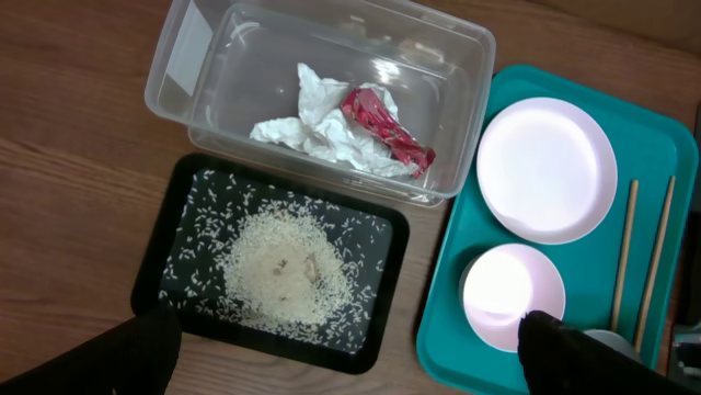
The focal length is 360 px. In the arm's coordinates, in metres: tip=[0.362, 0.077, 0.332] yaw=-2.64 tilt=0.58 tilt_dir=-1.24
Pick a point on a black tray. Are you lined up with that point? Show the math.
Black tray: at (354, 362)
Where the gripper would land: (318, 257)
Gap right in the picture ≈ 0.044 m
Gap up in the picture ≈ -0.122 m
Picture right, in the arm's axes = (cos(yaw), sin(yaw)) = (cos(-2.64), sin(-2.64)) = (-0.877, -0.481)
Picture up, in the arm's axes = (-sin(yaw), cos(yaw)) = (0.481, -0.877)
Move = gap right * picture right + gap up * picture up = 0.044 * (-0.877, -0.481) + (-0.122) * (0.481, -0.877) = (-0.097, 0.086) m
Goal = tip + move = (0.362, 0.077) + (-0.097, 0.086) = (0.265, 0.163) m
Length of the move = sqrt((-0.097)^2 + 0.086^2) = 0.130 m
Lined up (within 0.02 m)? 0.130 >= 0.02, so no
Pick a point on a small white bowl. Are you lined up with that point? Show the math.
Small white bowl: at (512, 285)
Where the gripper would land: (318, 257)
Gap right in the picture ≈ 0.242 m
Gap up in the picture ≈ -0.035 m
Picture right, in the arm's axes = (cos(yaw), sin(yaw)) = (cos(-2.64), sin(-2.64)) = (-0.877, -0.481)
Picture up, in the arm's axes = (-sin(yaw), cos(yaw)) = (0.481, -0.877)
Move = gap right * picture right + gap up * picture up = 0.242 * (-0.877, -0.481) + (-0.035) * (0.481, -0.877) = (-0.229, -0.086) m
Goal = tip + move = (0.362, 0.077) + (-0.229, -0.086) = (0.133, -0.009) m
Length of the move = sqrt((-0.229)^2 + (-0.086)^2) = 0.245 m
Lined up (within 0.02 m)? 0.245 >= 0.02, so no
